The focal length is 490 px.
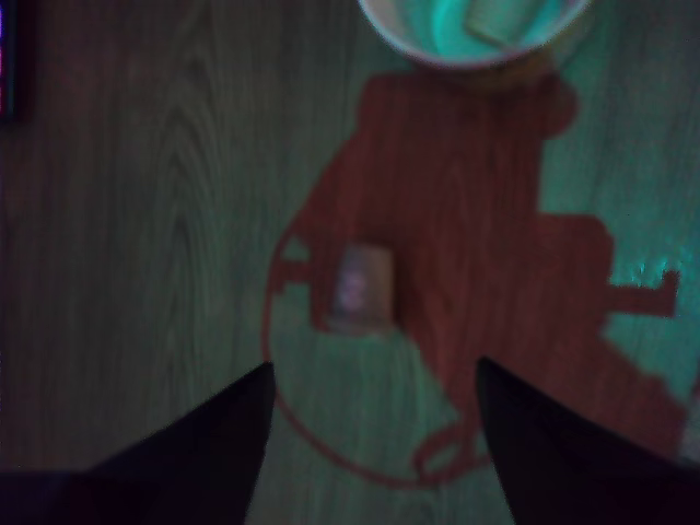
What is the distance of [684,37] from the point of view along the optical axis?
7.60 inches

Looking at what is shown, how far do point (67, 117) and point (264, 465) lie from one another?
10.44 inches

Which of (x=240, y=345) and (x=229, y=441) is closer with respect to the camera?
(x=229, y=441)

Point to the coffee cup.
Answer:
(438, 49)

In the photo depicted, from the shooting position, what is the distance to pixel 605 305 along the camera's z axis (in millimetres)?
218

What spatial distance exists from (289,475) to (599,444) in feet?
0.83

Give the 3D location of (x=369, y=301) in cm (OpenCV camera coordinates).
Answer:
(0.8, 1.7, 23.7)

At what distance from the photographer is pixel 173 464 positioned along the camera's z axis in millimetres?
80

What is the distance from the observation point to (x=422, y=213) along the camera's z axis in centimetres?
24.7

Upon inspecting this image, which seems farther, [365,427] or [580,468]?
[365,427]

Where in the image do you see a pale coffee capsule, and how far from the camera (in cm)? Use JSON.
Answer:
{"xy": [359, 288], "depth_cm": 23.7}

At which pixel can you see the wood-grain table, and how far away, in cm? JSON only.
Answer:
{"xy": [131, 219], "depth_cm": 32.5}

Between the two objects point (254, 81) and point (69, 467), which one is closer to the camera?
point (254, 81)

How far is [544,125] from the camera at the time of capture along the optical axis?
21.8cm

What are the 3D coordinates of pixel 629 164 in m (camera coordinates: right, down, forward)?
(0.115, -0.043, 0.207)

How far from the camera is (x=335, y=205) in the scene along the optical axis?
10.45 inches

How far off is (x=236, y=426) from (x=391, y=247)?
0.549ft

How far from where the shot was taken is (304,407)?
29.0 cm

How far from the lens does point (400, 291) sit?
256 mm

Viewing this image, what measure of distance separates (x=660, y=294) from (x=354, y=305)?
0.13 m
